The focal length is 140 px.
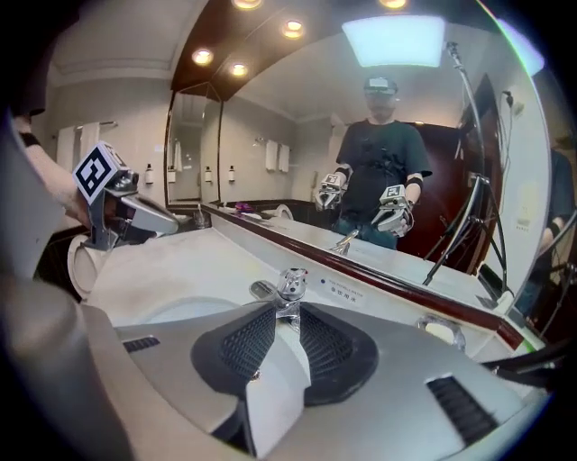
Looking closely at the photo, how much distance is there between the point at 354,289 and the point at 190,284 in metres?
0.443

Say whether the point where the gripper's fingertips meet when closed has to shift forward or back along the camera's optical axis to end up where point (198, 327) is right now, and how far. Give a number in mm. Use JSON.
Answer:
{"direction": "back", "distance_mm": 48}

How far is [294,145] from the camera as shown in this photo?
185.1 cm

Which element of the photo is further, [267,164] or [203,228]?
[267,164]

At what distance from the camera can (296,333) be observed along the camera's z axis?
0.792ft

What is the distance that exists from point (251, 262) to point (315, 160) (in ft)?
5.833

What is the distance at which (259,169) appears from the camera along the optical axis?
5.220 feet

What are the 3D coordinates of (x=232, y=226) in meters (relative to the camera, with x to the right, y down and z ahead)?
(-0.270, -0.033, 0.610)

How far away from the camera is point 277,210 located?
1714mm

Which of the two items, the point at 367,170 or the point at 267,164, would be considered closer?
the point at 367,170

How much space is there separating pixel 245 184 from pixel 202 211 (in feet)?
2.669

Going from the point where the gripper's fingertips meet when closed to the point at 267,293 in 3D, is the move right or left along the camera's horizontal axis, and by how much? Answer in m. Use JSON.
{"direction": "left", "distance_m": 0.052}

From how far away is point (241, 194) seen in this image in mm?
1534

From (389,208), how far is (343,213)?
0.411m

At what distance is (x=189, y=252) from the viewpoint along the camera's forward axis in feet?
1.658

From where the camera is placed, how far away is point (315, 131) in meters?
1.657

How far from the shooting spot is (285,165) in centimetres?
178.4

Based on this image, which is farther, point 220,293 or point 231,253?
point 231,253

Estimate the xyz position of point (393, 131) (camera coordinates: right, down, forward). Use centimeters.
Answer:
(56.2, -55.1, 52.8)

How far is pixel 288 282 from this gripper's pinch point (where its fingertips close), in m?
0.144

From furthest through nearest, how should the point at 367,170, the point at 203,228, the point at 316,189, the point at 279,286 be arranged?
the point at 316,189 > the point at 203,228 > the point at 367,170 > the point at 279,286

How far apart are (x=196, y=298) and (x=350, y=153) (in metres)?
1.002

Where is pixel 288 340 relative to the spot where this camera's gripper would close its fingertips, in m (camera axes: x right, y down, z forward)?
(0.004, 0.158, 0.121)

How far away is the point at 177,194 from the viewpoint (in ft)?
3.476

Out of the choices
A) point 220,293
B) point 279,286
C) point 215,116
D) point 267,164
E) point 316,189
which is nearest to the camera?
point 279,286

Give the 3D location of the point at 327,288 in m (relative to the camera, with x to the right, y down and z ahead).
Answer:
(0.094, 0.138, 0.320)

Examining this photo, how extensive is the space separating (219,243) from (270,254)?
0.328m
